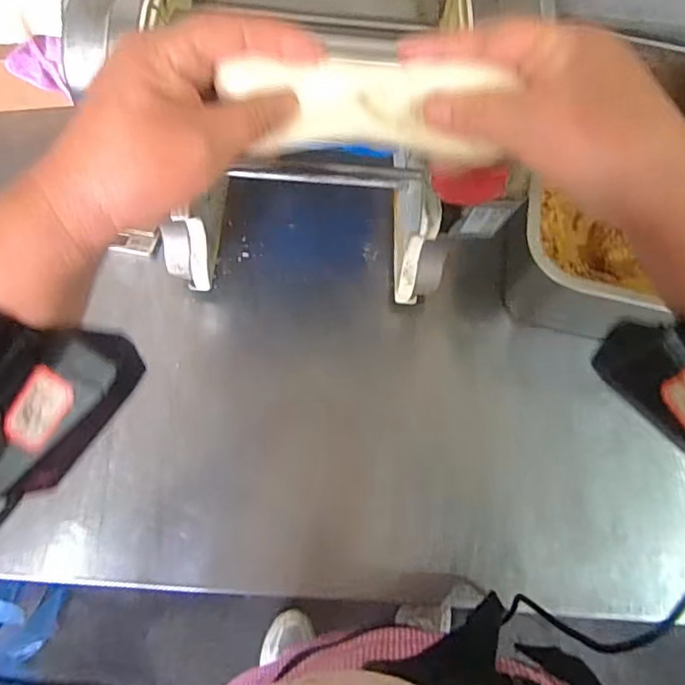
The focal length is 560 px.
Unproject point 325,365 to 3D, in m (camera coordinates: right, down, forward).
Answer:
(-0.019, 0.018, 0.645)

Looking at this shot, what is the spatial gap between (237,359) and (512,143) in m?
0.44

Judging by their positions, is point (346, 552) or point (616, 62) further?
point (346, 552)

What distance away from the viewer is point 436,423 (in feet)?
2.07

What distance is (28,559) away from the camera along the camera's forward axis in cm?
54.5

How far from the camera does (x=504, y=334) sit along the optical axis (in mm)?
641

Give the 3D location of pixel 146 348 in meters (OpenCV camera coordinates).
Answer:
(-0.199, -0.001, 0.584)

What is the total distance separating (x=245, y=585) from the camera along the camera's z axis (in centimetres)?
58.2

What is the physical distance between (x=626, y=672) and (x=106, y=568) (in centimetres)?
119.6

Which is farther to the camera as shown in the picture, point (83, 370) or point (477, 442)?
point (477, 442)

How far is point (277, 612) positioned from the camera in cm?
130.2

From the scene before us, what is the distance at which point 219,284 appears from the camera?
2.076 ft

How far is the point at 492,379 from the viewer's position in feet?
2.03

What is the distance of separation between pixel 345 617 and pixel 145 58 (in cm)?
123.4

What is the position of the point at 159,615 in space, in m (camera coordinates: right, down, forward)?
(-0.366, 0.523, 1.264)

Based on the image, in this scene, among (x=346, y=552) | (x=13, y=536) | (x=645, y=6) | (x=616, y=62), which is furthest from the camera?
(x=645, y=6)

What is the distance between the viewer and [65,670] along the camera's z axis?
120.1cm

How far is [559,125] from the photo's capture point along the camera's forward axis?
211 millimetres

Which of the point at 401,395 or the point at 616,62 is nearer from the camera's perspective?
the point at 616,62

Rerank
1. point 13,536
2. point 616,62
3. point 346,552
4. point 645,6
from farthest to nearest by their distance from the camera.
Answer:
point 645,6 > point 346,552 > point 13,536 > point 616,62

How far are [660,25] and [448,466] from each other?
79.0cm

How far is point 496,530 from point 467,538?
29mm

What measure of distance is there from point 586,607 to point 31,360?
51.7 cm
